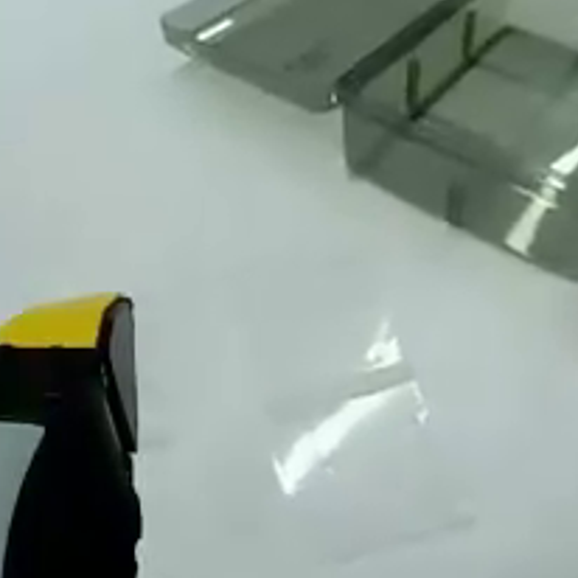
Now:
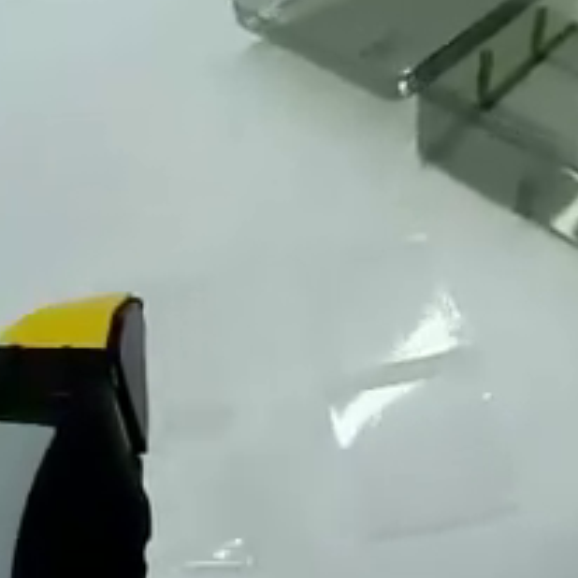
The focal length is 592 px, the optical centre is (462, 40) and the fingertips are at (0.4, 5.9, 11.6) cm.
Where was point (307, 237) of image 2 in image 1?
[239, 255]
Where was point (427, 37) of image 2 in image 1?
[354, 47]
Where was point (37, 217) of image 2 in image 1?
out of view
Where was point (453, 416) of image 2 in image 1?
[391, 435]
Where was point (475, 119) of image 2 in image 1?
[405, 129]
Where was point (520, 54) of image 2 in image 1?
[450, 60]
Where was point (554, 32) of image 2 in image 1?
[484, 36]
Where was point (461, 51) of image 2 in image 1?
[388, 60]
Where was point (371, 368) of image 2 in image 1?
[308, 388]
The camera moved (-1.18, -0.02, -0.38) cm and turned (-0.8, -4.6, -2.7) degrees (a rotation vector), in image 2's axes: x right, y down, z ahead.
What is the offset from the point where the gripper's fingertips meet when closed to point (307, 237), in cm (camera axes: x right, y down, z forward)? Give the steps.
Match in image 1: (239, 255)
Lens distortion: too large to triangulate
Depth by eye ≈ 21.0 cm
Right of the camera ≈ -5.9 cm
Down from the camera ≈ 7.4 cm
Offset = (right, down, depth) - fingertips = (-5.9, 7.4, 21.0) - (0.4, 5.9, 11.6) = (-6.3, 1.5, 9.4) cm
Would the fingertips close on that exact spot? no
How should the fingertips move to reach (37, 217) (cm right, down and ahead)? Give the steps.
Match in image 1: out of view, so can't triangulate
Depth by eye ≈ 19.3 cm
Right of the camera ≈ -17.8 cm
Down from the camera ≈ 7.4 cm
Offset = (right, down, depth) - fingertips = (-17.8, 7.4, 19.3) - (0.4, 5.9, 11.6) = (-18.2, 1.5, 7.7) cm
Would the fingertips close on that exact spot? no
